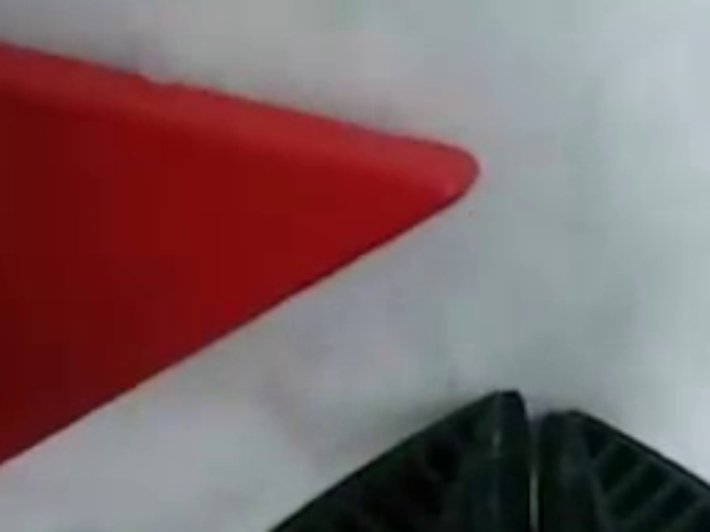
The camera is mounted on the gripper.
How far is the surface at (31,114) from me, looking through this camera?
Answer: 10.7 cm
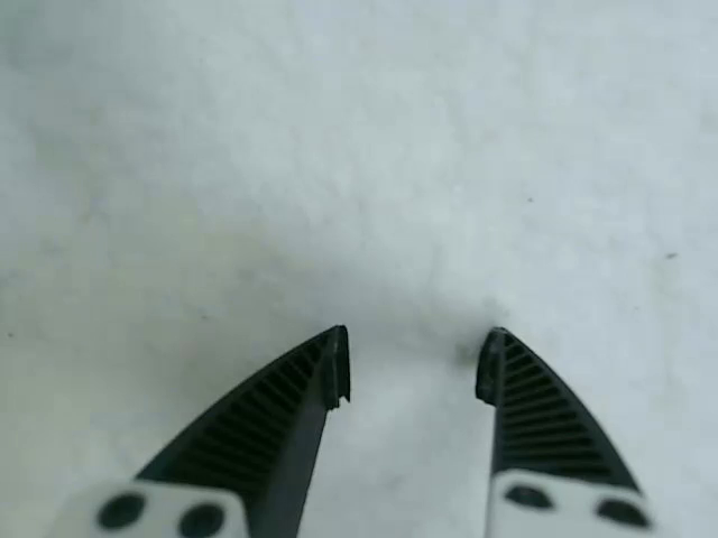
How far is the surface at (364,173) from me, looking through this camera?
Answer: 10.8 cm
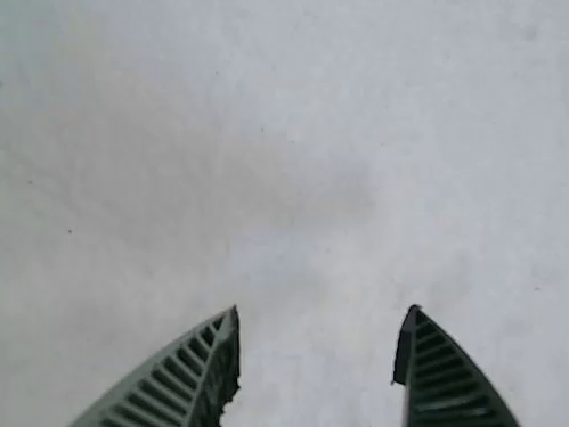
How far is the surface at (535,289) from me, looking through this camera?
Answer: 17.2 cm
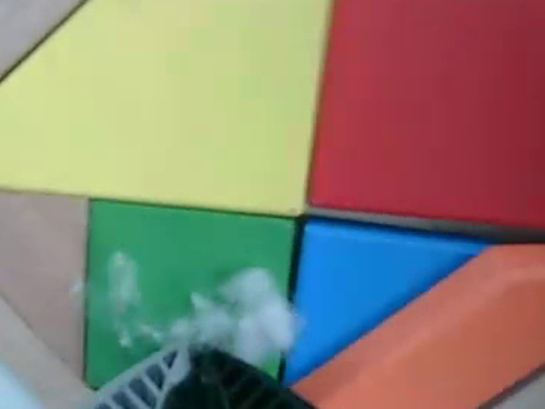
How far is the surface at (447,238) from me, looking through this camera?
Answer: 11.9 cm
